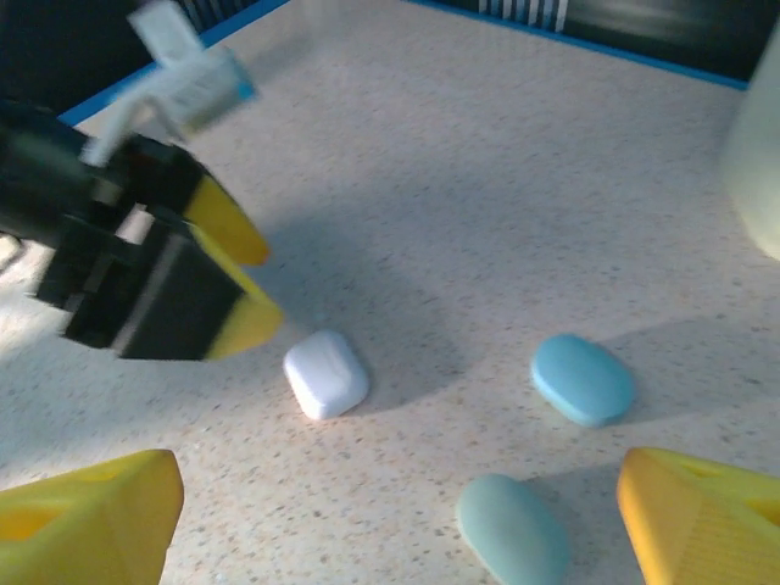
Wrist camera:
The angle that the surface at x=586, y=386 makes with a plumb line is 86 degrees.
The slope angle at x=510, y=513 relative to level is 2 degrees.
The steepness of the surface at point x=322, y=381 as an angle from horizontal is 5 degrees.
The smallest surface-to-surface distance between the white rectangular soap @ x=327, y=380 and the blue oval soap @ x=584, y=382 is 4.0 inches.
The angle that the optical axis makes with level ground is 53 degrees.
